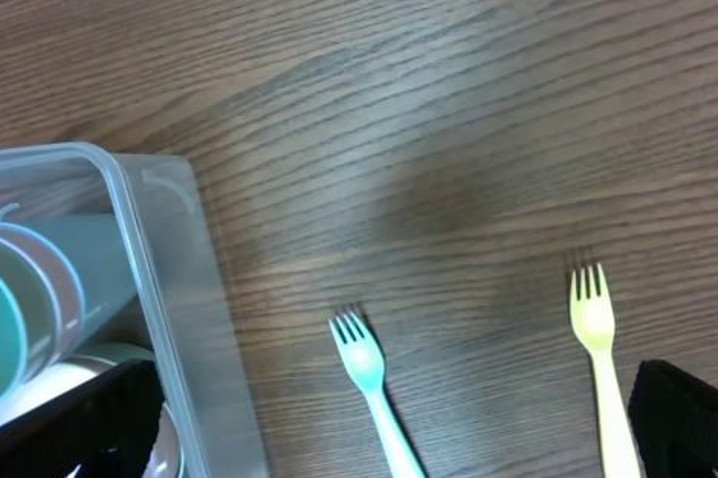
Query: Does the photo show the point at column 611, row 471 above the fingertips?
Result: no
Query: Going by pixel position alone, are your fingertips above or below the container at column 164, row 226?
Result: below
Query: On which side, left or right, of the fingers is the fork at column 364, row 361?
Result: left
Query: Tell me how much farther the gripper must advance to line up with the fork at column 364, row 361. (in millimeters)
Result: 173
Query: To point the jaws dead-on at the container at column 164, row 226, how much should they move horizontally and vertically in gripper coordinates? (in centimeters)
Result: 11.7 left, then 4.4 down
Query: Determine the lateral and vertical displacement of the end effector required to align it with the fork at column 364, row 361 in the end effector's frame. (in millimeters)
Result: 16 left, then 148 down
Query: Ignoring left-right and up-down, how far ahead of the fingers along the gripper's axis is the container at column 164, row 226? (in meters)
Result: 0.155
